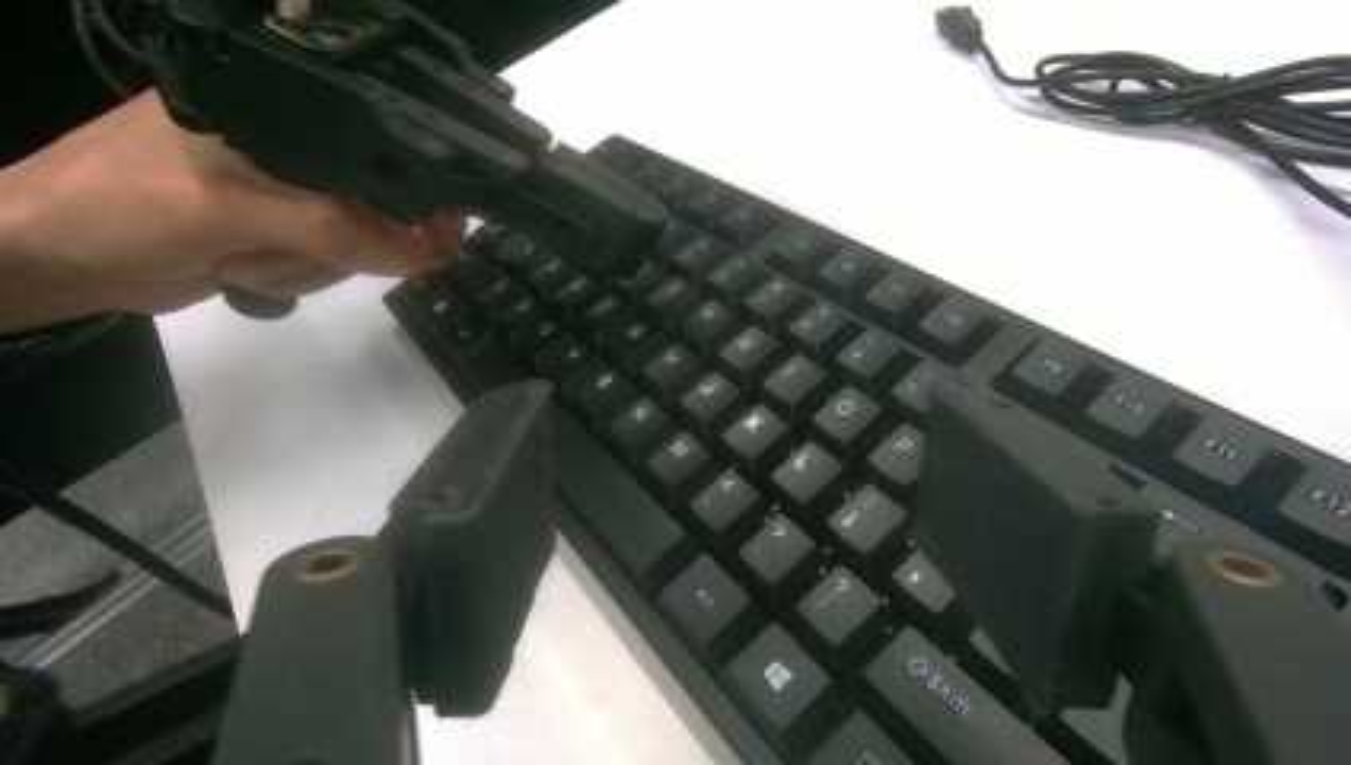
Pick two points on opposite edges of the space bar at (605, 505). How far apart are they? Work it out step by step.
True size ≈ 1.7 cm
Endpoints: (586, 524), (632, 480)
Size in pixels = √((632 − 586)² + (524 − 480)²) = 64 px
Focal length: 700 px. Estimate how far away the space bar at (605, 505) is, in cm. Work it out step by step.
Distance from the camera = focal length × true size / size in pixels = 700 × 1.7 / 64 = 18.6 cm
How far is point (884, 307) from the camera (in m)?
0.195
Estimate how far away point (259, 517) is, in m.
0.242
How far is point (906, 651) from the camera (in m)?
0.136
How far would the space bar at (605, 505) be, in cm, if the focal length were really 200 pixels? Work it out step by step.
Distance from the camera = focal length × true size / size in pixels = 200 × 1.7 / 64 = 5.3 cm
